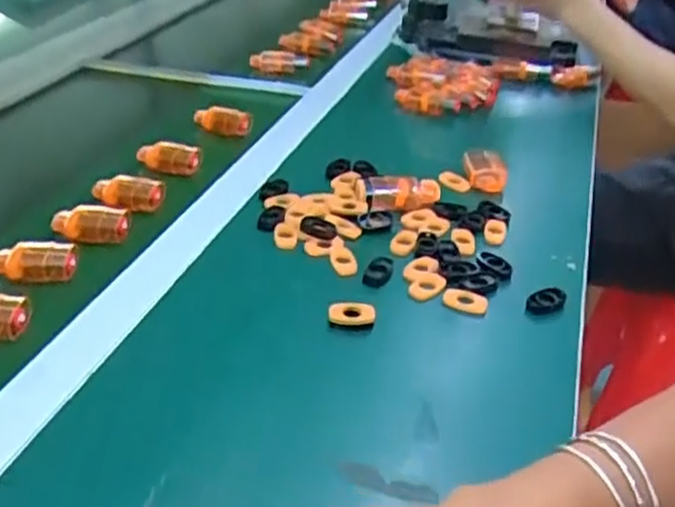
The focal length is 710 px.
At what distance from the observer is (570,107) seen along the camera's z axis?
97.8 cm

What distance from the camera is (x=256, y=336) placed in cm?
50.6

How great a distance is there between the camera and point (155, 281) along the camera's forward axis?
56.5 centimetres

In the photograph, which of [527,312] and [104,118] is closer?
[527,312]

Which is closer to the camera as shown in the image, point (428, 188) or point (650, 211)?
point (428, 188)

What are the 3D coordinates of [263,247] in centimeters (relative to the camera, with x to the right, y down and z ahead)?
(-5.9, -0.5, 57.6)

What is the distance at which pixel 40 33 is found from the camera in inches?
55.88

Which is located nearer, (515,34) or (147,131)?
(515,34)

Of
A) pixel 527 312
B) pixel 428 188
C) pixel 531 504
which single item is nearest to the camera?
pixel 531 504

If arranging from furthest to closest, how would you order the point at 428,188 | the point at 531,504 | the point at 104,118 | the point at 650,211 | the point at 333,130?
1. the point at 104,118
2. the point at 650,211
3. the point at 333,130
4. the point at 428,188
5. the point at 531,504

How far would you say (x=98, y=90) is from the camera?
1.146 meters

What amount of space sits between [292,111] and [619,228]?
1.511 ft

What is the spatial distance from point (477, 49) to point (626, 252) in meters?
0.338

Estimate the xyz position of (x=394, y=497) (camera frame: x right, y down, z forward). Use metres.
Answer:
(0.031, 0.133, 0.390)

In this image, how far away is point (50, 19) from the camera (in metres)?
1.417

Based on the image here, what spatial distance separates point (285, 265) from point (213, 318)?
8.4 cm

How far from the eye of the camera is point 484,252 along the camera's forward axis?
58.3 centimetres

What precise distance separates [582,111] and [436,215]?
0.460 metres

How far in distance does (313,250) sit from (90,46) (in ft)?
3.664

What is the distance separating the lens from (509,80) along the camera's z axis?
0.941 metres

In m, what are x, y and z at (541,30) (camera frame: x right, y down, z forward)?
(0.292, -0.320, 1.021)

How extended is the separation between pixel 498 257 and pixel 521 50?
1.817 feet

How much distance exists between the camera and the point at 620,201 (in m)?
0.965
